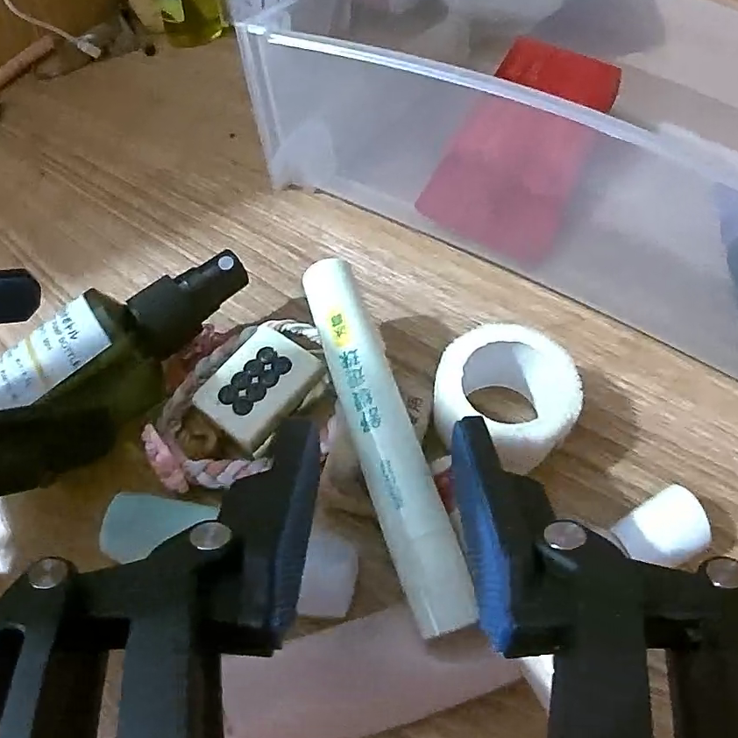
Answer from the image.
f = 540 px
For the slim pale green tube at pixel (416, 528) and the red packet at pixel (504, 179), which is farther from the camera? the red packet
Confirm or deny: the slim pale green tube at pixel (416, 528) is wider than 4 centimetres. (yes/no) no
